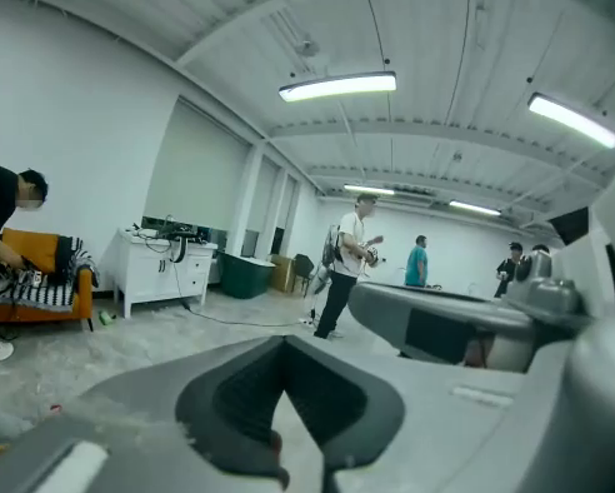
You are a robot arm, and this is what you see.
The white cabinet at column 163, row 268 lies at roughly 150 centimeters from the camera.
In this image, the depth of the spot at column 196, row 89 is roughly 166 centimeters.
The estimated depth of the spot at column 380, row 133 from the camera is 220 centimeters.
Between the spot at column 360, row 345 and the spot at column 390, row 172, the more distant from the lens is the spot at column 390, row 172.
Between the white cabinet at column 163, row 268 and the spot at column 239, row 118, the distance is 238 centimeters.
